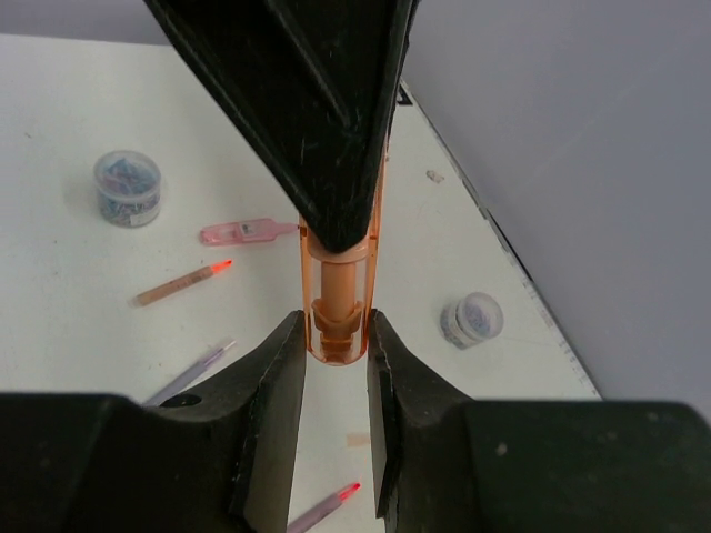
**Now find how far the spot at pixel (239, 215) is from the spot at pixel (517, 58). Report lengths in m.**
0.460 m

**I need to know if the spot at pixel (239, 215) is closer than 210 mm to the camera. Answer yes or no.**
no

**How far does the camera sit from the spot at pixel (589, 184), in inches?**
22.9 in

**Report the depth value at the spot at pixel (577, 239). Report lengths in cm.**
61.2 cm

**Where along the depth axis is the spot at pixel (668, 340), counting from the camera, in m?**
0.539 m

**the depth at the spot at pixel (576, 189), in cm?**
59.8 cm

